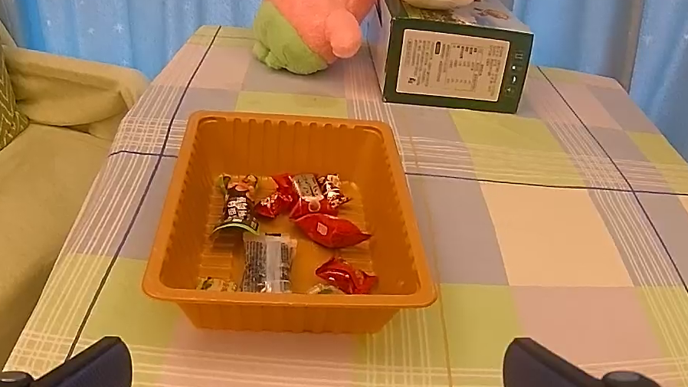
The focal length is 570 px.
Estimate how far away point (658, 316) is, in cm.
49.6
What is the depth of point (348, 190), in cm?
62.5
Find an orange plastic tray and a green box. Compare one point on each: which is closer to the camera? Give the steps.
Orange plastic tray: pixel (220, 142), depth ≈ 60.8 cm
Green box: pixel (458, 59), depth ≈ 76.3 cm
Compare the depths: 60.8 < 76.3
Closer: orange plastic tray
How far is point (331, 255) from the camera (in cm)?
53.4
